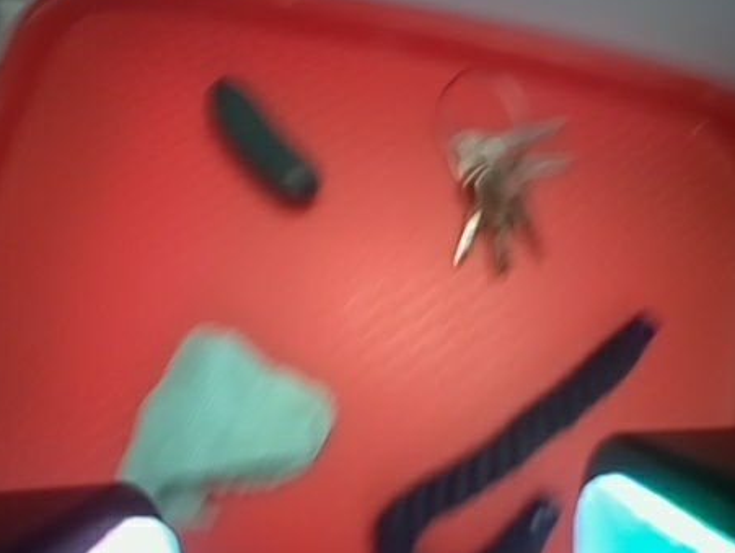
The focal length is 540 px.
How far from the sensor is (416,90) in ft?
0.979

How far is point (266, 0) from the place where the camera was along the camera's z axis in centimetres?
30.4

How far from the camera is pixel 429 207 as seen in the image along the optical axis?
28.4 centimetres

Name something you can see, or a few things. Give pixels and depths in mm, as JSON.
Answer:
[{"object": "pickle", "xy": [263, 142], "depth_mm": 281}]

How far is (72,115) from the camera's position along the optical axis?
0.959 ft

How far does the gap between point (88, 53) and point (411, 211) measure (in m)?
0.203

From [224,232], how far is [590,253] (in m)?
0.191

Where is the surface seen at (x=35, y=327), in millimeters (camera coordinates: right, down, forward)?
(-166, 25, 264)

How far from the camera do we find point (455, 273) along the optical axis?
27.5 centimetres

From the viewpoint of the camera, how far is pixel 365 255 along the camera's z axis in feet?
0.909

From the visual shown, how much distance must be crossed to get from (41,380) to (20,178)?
0.109 meters

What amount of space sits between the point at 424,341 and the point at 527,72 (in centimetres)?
16.3

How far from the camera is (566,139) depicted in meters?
0.293

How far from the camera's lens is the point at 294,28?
30.7 centimetres

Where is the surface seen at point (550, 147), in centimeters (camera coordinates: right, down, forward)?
(9.9, -7.1, 29.2)
